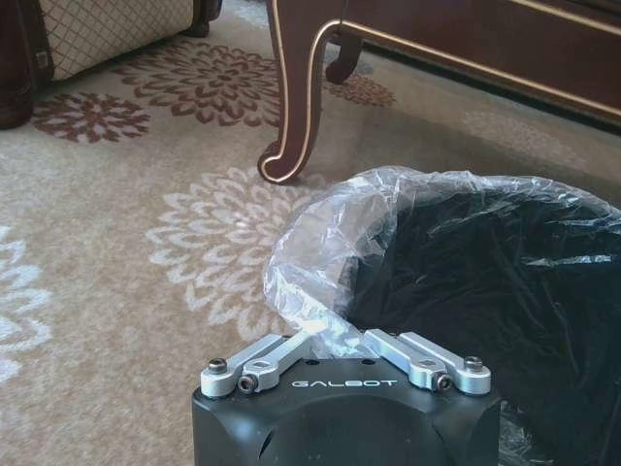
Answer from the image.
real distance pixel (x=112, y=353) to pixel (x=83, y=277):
126 mm
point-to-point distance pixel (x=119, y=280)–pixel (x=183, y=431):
223 mm
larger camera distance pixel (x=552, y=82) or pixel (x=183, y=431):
pixel (x=552, y=82)
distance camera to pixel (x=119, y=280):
510 mm
